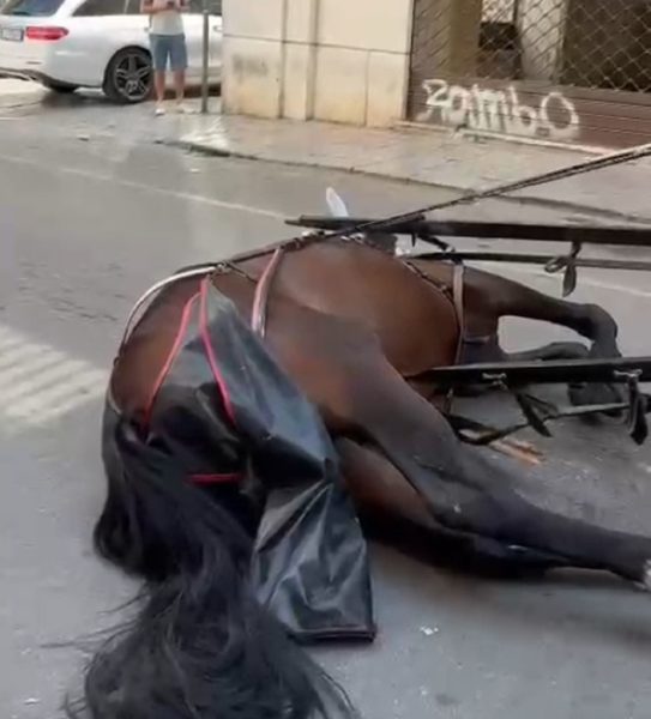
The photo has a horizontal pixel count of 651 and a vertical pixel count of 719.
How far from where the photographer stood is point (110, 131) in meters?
12.2

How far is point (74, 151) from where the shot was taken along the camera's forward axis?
35.9ft

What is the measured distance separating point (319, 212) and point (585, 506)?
16.0 feet

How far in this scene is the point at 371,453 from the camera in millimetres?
3260

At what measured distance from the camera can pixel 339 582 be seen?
3082 mm

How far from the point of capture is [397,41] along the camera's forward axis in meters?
11.8

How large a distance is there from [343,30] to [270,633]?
9859 mm

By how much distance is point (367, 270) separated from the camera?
379 cm

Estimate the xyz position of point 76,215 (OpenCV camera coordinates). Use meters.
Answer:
(-1.45, -0.84, 7.96)

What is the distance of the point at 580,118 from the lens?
1103 cm

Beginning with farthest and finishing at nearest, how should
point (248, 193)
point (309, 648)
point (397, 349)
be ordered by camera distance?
point (248, 193) > point (397, 349) > point (309, 648)

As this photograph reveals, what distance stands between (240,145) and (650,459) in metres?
7.40

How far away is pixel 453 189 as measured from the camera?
9.24 metres

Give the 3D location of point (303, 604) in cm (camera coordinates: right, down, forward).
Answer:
(-5, 54, 302)

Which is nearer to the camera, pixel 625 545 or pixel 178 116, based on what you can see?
pixel 625 545

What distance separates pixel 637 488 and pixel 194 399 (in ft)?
4.75

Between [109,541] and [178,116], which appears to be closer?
[109,541]

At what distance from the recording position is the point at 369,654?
3.04 m

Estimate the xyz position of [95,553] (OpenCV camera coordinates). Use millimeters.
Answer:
(-587, 494, 3502)

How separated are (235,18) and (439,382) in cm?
963

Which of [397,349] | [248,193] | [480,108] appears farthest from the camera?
[480,108]

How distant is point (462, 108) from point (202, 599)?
9251 millimetres

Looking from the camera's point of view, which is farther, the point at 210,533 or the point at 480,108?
the point at 480,108
